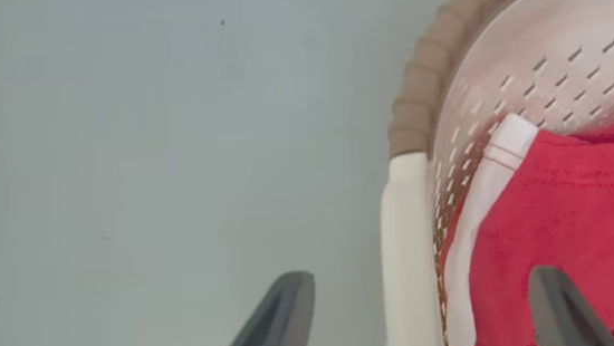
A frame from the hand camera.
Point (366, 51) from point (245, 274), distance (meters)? 0.110 metres
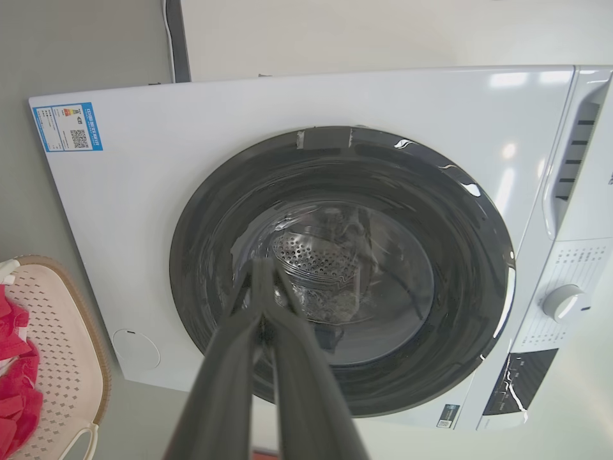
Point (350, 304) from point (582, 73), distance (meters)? 0.366 metres
